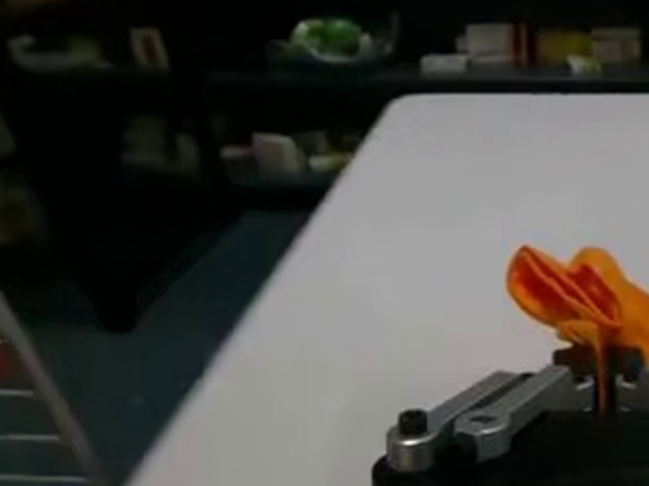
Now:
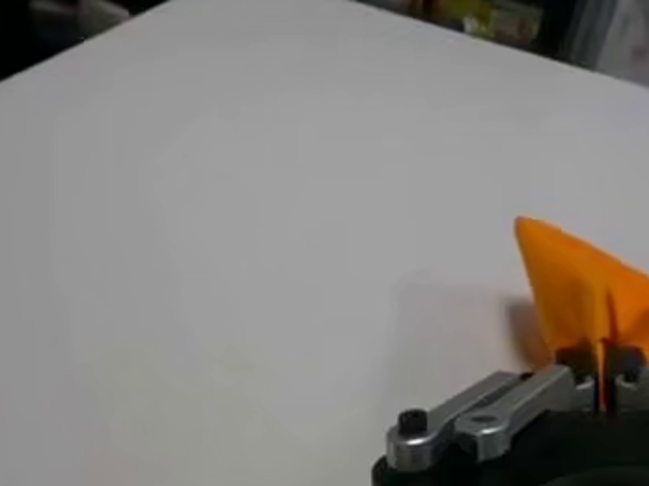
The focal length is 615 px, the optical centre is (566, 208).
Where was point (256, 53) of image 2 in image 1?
[443, 168]
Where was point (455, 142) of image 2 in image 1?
[630, 203]
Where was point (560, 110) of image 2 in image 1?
out of view
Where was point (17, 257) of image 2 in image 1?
[360, 391]
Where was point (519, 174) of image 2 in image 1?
out of view
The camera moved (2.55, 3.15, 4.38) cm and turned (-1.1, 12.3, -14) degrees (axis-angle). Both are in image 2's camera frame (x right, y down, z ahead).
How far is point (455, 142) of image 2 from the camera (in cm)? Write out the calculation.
Same point in image 1: (630, 203)
Lens distortion: small
With the camera's turn undone = (630, 203) rotated by (1.1, -12.3, 14) degrees = (500, 191)
Disparity in y = 191 - 142 = 49 px
Pixels from centre = 191 - 208 = -17 px
Depth = (focal length * move down - pixels from centre * move ahead) / disparity = (615 * 3.15 - (-17) * 4.38) / 49 = (1937.25 - (-74.46)) / 49 = 2011.71 / 49 = 41.1 cm
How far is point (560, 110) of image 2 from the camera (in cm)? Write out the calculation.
Same point in image 1: out of view, so can't triangulate
Depth ~ 51.4 cm
